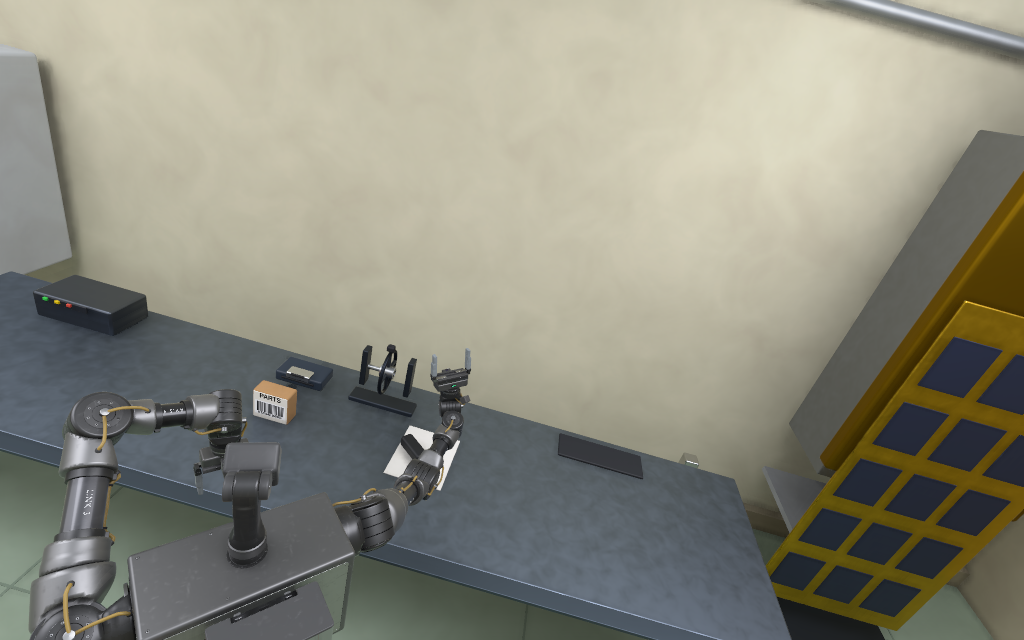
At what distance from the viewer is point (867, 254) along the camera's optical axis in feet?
7.879

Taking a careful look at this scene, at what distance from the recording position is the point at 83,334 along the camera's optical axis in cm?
209.0

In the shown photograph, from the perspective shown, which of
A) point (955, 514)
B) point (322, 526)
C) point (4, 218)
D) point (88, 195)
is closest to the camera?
point (322, 526)

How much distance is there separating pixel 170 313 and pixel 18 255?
0.736 metres

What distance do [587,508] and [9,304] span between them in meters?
2.564

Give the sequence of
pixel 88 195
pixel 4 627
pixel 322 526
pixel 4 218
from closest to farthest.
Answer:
pixel 322 526 < pixel 4 627 < pixel 4 218 < pixel 88 195

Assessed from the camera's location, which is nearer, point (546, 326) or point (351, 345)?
point (546, 326)

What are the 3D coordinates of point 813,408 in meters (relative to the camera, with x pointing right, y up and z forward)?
(1.574, -0.462, 2.623)

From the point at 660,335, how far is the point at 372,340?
65.52 inches

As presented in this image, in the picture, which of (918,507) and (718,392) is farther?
(718,392)

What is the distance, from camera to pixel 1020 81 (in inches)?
79.77

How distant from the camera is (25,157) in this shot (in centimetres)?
253.5

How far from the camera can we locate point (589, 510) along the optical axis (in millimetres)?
1927

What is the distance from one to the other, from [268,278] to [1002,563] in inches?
180.54

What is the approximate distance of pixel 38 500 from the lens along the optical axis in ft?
7.337

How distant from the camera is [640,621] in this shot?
157.0 centimetres

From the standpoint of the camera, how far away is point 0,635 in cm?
179.0

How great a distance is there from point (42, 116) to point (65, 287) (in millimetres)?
1109

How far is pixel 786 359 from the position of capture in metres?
2.696

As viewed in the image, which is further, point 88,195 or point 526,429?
point 88,195

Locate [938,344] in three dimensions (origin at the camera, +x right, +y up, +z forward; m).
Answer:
(1.552, -0.089, 1.829)

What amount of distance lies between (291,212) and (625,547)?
7.566 feet

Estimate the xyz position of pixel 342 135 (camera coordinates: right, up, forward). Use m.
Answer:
(-0.840, 0.914, 2.490)
